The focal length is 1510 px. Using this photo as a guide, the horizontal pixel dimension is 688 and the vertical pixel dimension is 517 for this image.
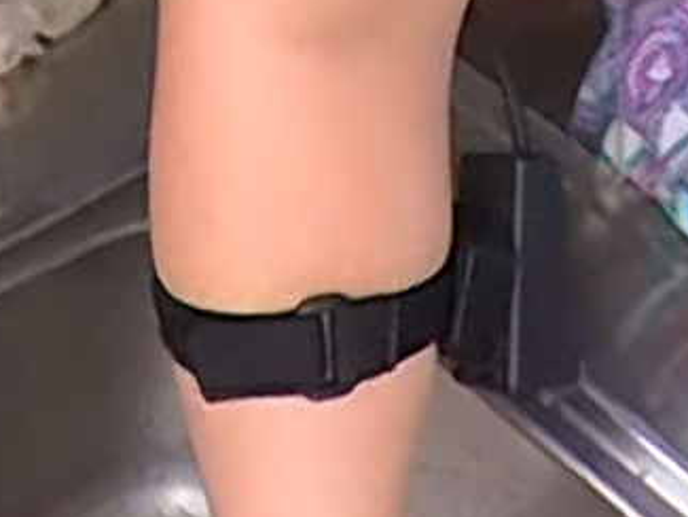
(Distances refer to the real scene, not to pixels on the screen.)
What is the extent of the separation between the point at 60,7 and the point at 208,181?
0.24 meters

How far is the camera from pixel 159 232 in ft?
1.31

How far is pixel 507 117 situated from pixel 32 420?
0.789 feet

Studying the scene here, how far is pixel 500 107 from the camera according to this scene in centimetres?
45.8

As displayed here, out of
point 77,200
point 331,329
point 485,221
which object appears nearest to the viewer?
point 331,329

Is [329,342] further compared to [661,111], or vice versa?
[661,111]

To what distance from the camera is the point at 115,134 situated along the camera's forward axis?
22.75 inches

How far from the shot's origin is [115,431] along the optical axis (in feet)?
2.09

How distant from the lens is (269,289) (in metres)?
0.39

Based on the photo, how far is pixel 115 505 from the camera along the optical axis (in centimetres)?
65.3

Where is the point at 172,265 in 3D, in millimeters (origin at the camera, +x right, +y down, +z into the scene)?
(-45, 2, 401)

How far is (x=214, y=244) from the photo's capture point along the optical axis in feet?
1.28

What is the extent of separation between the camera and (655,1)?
51.6cm

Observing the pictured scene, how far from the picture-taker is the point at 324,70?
1.228 ft

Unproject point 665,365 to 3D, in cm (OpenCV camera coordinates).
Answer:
(11.5, 3.8, 56.9)

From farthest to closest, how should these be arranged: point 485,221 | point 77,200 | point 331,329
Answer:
1. point 77,200
2. point 485,221
3. point 331,329

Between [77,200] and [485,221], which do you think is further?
[77,200]

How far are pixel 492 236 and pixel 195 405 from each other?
98mm

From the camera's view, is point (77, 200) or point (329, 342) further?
point (77, 200)

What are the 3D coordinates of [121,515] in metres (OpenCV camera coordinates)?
(-0.096, 0.111, 0.654)

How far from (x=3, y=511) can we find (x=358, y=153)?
0.30 m

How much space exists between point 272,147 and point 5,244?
0.629 ft
